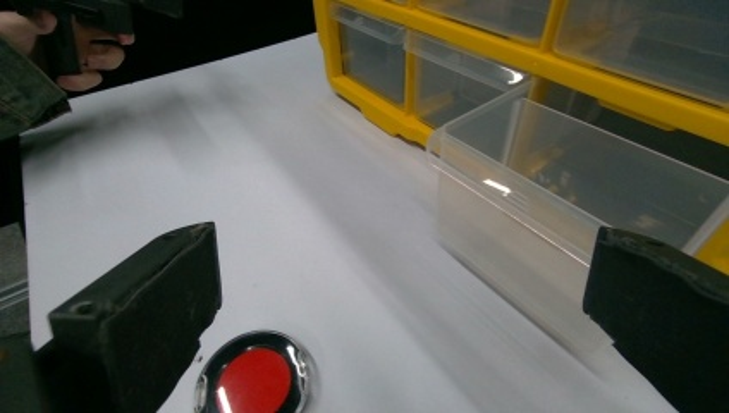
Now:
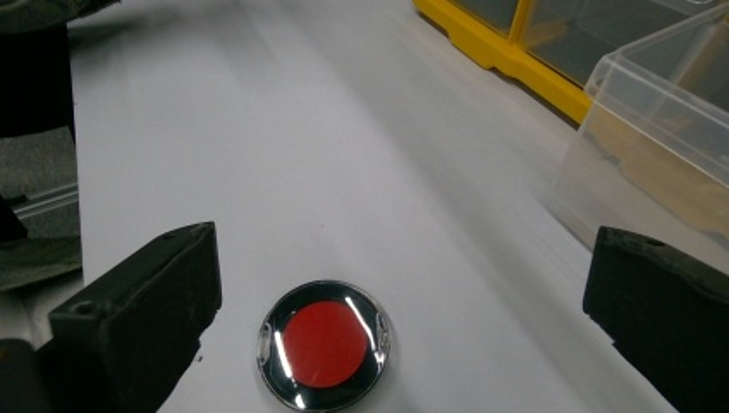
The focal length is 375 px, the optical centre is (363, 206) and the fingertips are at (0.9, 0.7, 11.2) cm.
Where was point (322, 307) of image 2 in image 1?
[252, 355]
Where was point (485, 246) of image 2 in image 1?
[392, 285]
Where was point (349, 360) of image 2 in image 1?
[275, 396]
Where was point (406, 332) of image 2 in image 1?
[327, 367]
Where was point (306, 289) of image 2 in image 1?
[239, 341]
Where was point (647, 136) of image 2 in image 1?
[473, 191]
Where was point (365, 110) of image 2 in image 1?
[291, 182]
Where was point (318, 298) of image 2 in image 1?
[249, 347]
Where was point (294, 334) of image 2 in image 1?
[228, 381]
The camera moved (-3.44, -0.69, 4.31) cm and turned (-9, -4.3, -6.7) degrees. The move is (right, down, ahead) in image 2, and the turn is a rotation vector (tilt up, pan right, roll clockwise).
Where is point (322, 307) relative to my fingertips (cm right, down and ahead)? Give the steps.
Match in image 1: (252, 355)
Lens distortion: small
Corrected for the turn = (252, 355) rotated by (9, 4.3, 6.7) degrees = (274, 277)
Parallax in x = 274 - 322 = -48 px
Pixels from centre = 274 - 363 = -89 px
Depth = (focal length * move right - pixels from centre * move ahead) / parallax = (375 * (-3.44) - (-89) * 4.31) / (-48) = (-1290 - (-383.59)) / (-48) = -906.41 / (-48) = 18.9 cm
Right of the camera = (x - centre x) * depth / focal length = (322 - 363) * 18.9 / 375 = -2.1 cm
Down from the camera = (y - centre y) * depth / focal length = (307 - 206) * 18.9 / 375 = 5.1 cm
From the fingertips = (right, down, depth) - fingertips = (-2.1, 5.1, 18.9) - (0.9, 0.7, 11.2) = (-3.0, 4.4, 7.7) cm
Between the fingers? no
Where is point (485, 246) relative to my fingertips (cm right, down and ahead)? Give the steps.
Match in image 1: (392, 285)
Lens distortion: small
Corrected for the turn = (392, 285) rotated by (9, 4.3, 6.7) degrees = (414, 230)
Parallax in x = 414 - 485 = -71 px
Pixels from centre = 414 - 363 = 51 px
Depth = (focal length * move right - pixels from centre * move ahead) / parallax = (375 * (-3.44) - 51 * 4.31) / (-71) = (-1290 - 219.81) / (-71) = -1509.81 / (-71) = 21.3 cm
Right of the camera = (x - centre x) * depth / focal length = (485 - 363) * 21.3 / 375 = 6.9 cm
Down from the camera = (y - centre y) * depth / focal length = (246 - 206) * 21.3 / 375 = 2.3 cm
From the fingertips = (right, down, depth) - fingertips = (6.9, 2.3, 21.3) - (0.9, 0.7, 11.2) = (6.0, 1.6, 10.1) cm
Between the fingers? no
